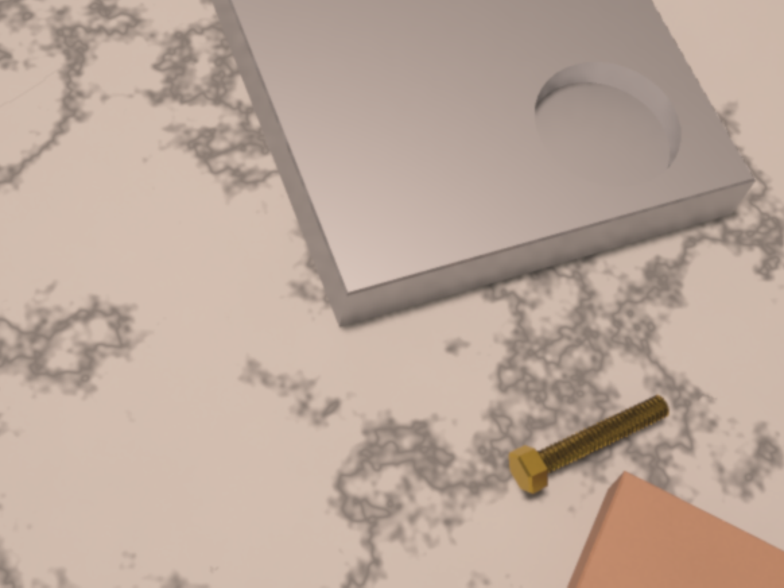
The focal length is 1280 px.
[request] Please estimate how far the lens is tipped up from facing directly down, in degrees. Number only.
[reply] 28
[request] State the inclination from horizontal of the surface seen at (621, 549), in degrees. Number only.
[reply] 0
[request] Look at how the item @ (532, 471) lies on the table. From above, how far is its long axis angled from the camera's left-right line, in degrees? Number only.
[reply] 28
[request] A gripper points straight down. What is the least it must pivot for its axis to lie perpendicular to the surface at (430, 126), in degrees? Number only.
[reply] 0
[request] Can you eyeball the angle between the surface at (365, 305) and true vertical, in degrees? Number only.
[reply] 0
